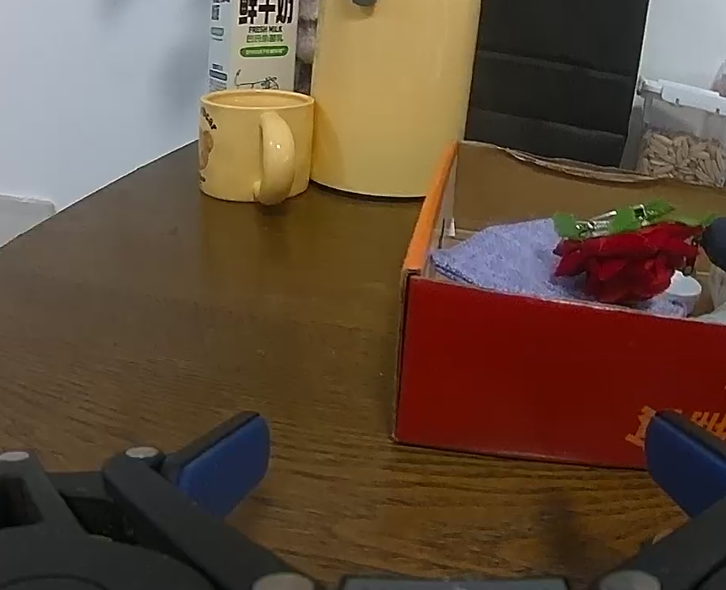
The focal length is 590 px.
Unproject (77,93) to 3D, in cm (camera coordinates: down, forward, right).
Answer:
(-29.3, 78.5, -44.2)

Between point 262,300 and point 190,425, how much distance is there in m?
0.107

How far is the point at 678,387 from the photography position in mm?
182

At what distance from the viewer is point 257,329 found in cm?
29.3

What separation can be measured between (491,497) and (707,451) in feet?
0.357

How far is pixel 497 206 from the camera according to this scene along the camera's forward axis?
39.7cm

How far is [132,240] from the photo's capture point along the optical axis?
0.382 meters

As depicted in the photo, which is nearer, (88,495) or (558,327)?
(88,495)

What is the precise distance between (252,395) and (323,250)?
0.158 m

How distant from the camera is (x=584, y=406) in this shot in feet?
0.634

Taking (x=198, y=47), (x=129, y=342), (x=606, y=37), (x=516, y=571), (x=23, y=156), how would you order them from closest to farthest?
(x=516, y=571) → (x=129, y=342) → (x=606, y=37) → (x=198, y=47) → (x=23, y=156)

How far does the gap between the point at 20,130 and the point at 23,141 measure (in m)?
0.019

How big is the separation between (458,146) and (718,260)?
18.7 centimetres

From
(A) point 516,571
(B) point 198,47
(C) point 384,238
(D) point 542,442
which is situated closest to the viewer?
(A) point 516,571

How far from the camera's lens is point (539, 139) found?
57.0cm

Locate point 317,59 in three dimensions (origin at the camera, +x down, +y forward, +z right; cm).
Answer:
(-19.6, 46.9, -4.3)

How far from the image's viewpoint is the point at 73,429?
0.215 meters

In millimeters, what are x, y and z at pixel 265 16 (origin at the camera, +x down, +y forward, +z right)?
(-265, 522, -102)

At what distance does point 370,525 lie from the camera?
0.185m

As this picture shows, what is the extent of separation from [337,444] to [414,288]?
7.3 centimetres

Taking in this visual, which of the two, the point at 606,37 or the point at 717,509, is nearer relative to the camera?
the point at 717,509

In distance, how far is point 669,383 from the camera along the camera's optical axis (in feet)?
0.597

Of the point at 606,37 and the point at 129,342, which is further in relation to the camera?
the point at 606,37
